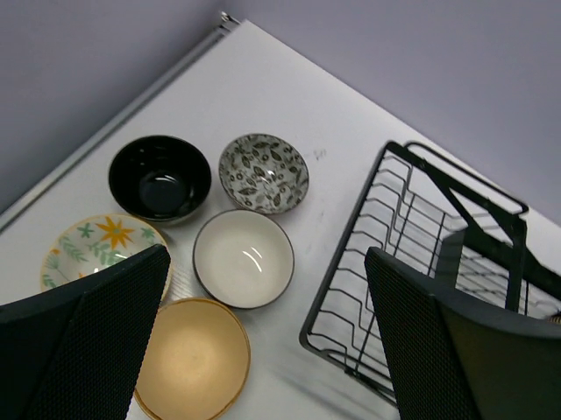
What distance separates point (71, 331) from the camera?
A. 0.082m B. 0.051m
A
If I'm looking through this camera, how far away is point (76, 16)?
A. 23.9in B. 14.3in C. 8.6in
B
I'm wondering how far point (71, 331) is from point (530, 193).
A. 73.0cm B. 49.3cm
A
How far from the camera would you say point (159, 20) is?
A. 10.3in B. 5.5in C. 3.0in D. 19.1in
D
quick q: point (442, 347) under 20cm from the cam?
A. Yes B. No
A
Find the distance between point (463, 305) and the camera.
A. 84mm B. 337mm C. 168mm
A
